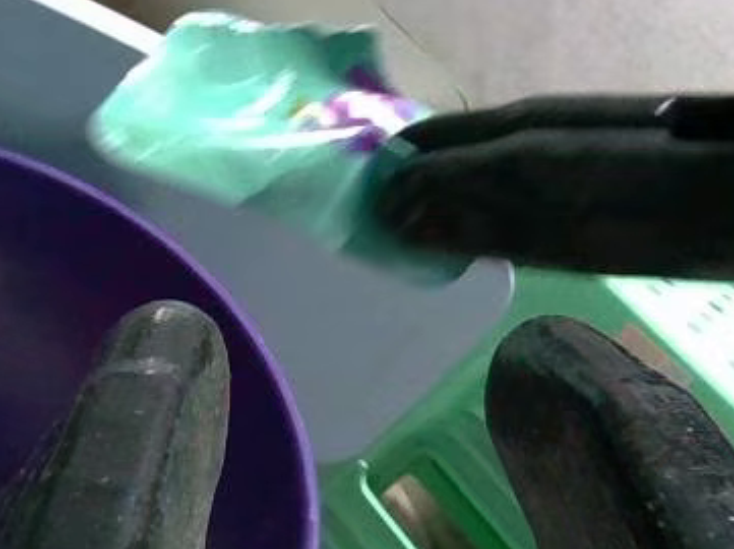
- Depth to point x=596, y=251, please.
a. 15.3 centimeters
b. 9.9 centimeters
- a.
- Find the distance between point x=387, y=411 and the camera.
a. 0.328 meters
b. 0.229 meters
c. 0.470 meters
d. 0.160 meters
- c.
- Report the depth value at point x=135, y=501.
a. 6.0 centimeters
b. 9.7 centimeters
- a.
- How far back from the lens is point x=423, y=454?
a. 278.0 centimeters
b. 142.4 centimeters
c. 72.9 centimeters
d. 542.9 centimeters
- c.
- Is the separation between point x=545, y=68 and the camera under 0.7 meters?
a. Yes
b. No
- b.
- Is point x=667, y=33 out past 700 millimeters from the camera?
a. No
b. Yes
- b.
